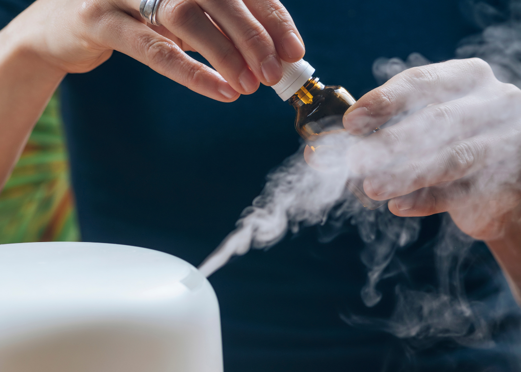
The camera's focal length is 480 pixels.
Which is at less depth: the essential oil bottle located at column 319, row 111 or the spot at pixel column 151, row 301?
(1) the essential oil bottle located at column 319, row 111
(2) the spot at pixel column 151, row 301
2
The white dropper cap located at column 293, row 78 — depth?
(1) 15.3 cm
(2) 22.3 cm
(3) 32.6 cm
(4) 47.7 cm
2
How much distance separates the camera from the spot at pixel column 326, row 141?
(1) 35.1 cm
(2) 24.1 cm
2
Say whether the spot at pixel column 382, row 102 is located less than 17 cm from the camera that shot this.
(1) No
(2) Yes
1
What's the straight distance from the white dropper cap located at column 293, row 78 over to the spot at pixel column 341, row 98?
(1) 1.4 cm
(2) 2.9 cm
2
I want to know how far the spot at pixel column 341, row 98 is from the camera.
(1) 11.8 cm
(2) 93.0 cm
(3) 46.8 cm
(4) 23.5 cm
4
